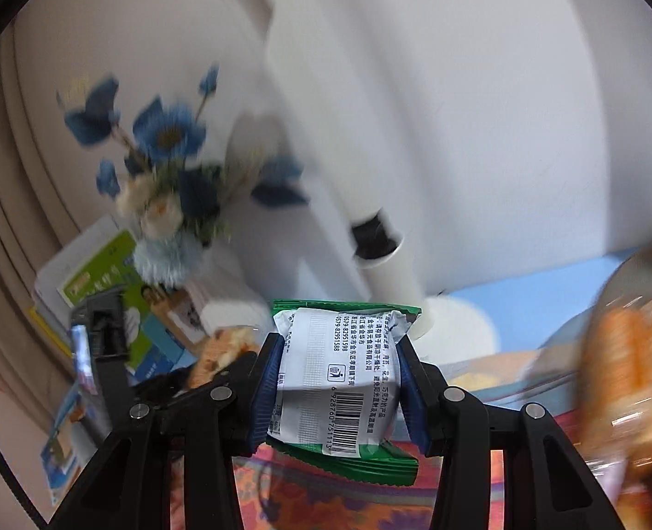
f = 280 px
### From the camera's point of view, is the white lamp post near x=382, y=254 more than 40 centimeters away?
no

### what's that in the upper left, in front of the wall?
it's a bunch of flowers in blue and cream colours.

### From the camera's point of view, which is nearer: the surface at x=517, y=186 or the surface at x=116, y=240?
surface at x=517, y=186

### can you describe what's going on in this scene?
a black two-jaw gripper is holding a small white and green packet with printed text and a barcode over a colourful patterned surface. behind it there's a pale wall with a white pole, some flowers and a few colourful printed items on the left. something in clear plastic wrapping sits at the right edge.

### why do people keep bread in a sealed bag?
it slows down drying out, so the bread stays soft for longer.

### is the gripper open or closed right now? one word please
closed

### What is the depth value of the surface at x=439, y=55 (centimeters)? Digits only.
17.1

